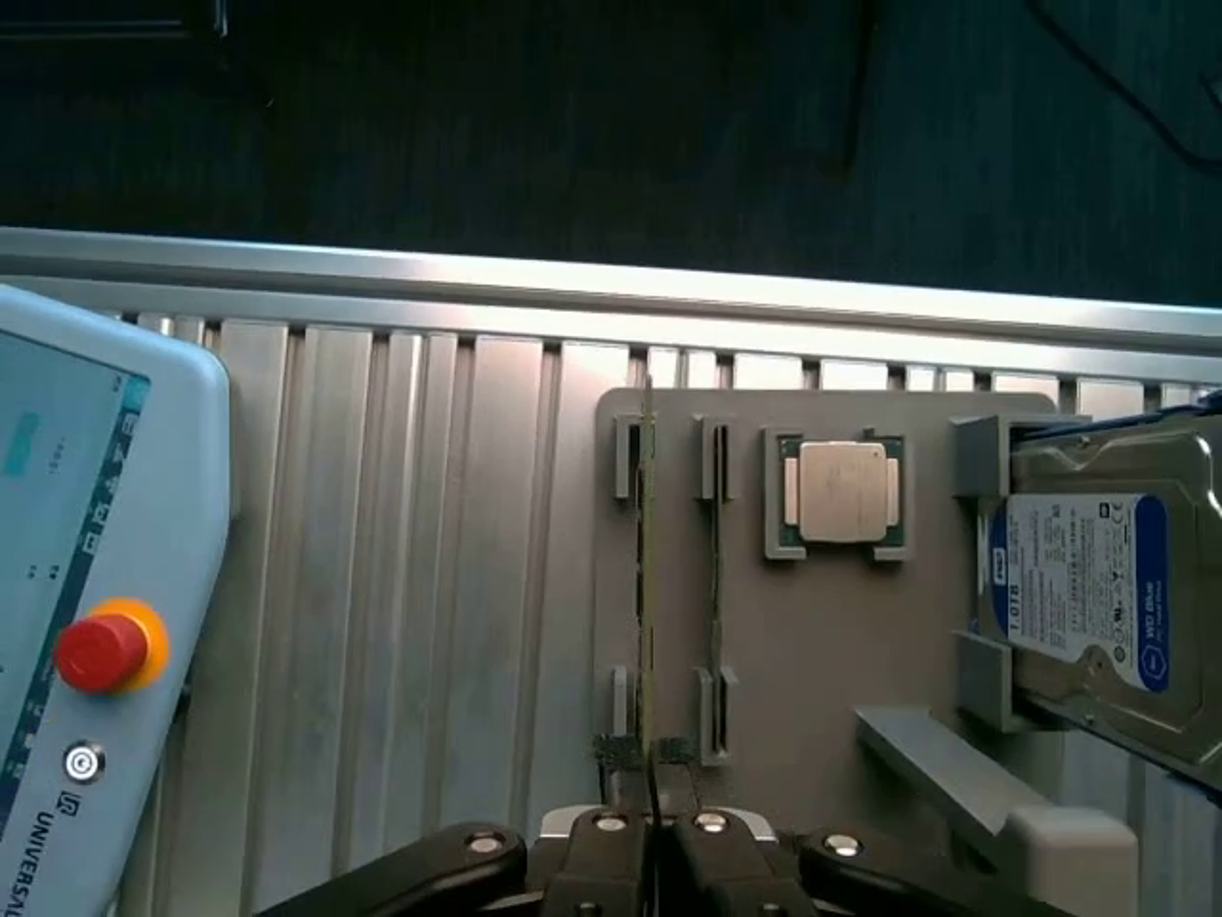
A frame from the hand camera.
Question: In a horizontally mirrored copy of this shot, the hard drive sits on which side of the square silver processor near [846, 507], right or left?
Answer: left

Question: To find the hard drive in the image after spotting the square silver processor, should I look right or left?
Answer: right

